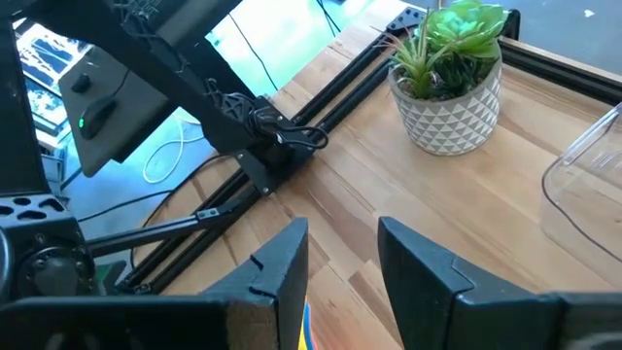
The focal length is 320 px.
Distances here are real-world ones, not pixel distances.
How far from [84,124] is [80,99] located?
0.199 meters

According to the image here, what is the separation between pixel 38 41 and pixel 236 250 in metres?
3.128

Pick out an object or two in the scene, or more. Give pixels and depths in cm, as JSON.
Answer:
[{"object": "potted plant", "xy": [449, 79], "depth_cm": 35.3}, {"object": "basket", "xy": [583, 185], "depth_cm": 37.6}]

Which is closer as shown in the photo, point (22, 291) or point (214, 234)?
point (22, 291)

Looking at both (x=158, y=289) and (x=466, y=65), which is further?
(x=158, y=289)

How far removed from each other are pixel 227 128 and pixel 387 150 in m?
0.250

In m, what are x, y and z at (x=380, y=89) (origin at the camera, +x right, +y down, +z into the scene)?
(0.116, -0.156, 0.573)

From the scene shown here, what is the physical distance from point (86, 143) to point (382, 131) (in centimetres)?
75.2

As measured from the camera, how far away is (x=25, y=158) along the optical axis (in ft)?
0.698

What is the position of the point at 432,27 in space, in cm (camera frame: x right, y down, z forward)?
(13.4, -17.1, 36.1)

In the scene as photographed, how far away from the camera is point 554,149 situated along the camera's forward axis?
1.336ft

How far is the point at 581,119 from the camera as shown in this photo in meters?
0.410

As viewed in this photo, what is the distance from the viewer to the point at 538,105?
441mm

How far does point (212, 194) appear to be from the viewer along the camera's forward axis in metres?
0.603

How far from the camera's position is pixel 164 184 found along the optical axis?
2117 mm

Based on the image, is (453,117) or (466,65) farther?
(453,117)

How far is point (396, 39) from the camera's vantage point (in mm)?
591

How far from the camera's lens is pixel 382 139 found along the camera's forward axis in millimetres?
524
